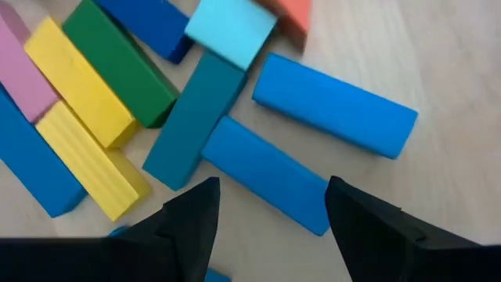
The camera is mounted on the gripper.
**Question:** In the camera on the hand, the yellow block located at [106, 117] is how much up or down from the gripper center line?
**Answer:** up: 2.0 centimeters

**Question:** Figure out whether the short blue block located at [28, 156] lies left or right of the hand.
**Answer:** left

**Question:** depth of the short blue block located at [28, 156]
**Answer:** 14.9 centimeters

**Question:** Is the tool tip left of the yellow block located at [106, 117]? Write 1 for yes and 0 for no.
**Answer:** 0

